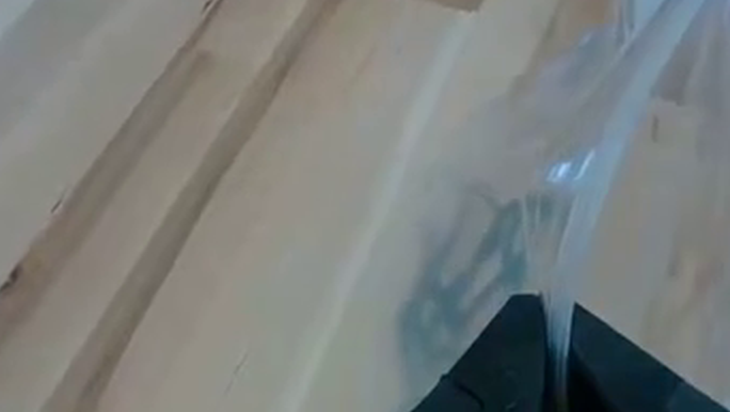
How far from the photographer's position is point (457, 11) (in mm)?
365

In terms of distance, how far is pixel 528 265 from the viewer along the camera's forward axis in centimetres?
27.9

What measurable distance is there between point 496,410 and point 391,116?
0.271 m

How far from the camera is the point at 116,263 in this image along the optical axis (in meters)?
0.298

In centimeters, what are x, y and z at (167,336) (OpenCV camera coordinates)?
(-7.4, 5.0, 27.8)

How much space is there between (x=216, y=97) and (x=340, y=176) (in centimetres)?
7.7

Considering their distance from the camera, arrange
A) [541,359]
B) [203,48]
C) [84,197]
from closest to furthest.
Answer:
[541,359] < [84,197] < [203,48]

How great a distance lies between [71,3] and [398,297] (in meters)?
0.244

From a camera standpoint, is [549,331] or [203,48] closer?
[549,331]

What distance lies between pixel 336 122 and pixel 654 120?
15.2 centimetres

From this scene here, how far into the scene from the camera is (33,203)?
31.9 cm

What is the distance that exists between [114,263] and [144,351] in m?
0.042

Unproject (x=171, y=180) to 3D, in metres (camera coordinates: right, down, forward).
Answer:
(-0.082, -0.011, 0.319)

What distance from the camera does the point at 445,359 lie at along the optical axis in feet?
0.856

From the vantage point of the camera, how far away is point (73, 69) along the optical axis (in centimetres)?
36.1

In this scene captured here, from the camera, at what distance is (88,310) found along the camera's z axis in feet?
0.943

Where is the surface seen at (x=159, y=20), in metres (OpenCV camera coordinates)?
(-0.104, -0.096, 0.376)

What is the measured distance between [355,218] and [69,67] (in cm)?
16.8

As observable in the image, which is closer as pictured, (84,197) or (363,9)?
(84,197)

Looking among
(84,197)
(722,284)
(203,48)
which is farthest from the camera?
(203,48)

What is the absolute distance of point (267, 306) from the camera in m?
0.281

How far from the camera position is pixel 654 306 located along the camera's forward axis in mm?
265

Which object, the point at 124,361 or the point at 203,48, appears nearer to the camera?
the point at 124,361
